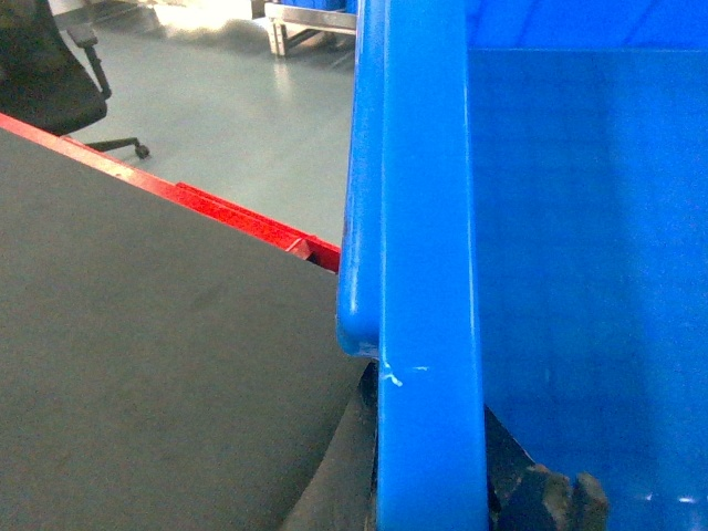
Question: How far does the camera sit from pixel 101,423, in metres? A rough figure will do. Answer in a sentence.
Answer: Pixel 101,423 has a depth from the camera of 0.37 m.

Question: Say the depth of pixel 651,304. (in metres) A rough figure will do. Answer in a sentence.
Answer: From the viewpoint of this photo, pixel 651,304 is 0.23 m away.

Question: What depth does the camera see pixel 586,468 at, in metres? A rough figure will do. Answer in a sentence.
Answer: The camera is separated from pixel 586,468 by 0.21 m.

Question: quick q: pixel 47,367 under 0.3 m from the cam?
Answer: no

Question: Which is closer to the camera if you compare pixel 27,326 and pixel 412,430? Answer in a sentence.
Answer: Comparing pixel 27,326 with pixel 412,430, the nearer to the camera is pixel 412,430.

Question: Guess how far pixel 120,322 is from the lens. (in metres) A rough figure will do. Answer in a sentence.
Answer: The range from the camera to pixel 120,322 is 0.45 m.

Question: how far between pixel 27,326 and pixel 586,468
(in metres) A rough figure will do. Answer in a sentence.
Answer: The distance from pixel 27,326 to pixel 586,468 is 0.50 m.

